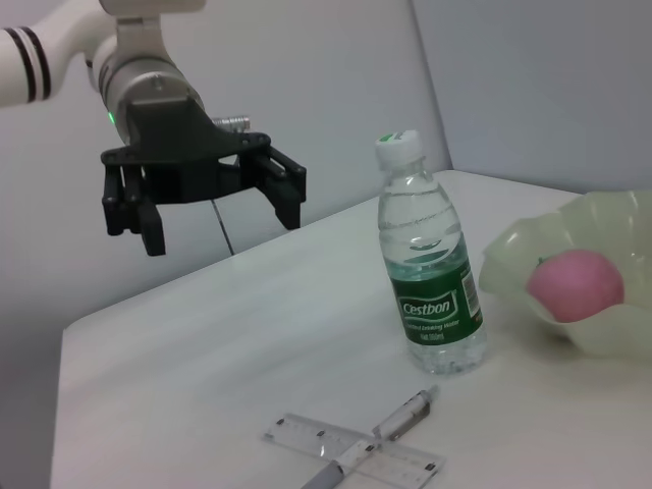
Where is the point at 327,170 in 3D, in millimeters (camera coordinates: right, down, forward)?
(-8, -112, 918)

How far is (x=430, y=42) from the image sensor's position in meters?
0.881

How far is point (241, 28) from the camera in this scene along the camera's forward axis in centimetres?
82.3

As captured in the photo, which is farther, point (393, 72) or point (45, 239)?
point (393, 72)

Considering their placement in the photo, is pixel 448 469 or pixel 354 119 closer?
pixel 448 469

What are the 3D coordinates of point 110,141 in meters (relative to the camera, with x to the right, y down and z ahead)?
(-0.284, -0.134, 0.794)

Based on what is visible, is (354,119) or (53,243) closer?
(53,243)

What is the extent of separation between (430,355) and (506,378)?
0.055 meters

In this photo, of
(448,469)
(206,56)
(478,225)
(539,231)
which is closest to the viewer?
(448,469)

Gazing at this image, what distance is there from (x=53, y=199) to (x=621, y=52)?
2.185ft

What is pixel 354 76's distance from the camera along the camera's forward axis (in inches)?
35.02

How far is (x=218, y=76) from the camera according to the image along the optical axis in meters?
0.831

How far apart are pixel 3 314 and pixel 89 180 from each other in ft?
0.653

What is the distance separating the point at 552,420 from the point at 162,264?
0.609 m

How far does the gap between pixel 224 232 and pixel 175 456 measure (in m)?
0.470

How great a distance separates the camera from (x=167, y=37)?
2.617 ft

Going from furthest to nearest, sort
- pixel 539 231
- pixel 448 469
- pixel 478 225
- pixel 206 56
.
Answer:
pixel 206 56
pixel 478 225
pixel 539 231
pixel 448 469

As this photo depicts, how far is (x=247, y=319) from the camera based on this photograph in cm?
65.8

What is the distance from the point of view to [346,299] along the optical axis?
63.2cm

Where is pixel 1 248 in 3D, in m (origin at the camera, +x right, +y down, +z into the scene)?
(-0.409, 0.003, 0.769)

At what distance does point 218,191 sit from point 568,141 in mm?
470

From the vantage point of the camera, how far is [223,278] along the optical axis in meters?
0.801

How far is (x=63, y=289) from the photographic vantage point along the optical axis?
81.0 centimetres
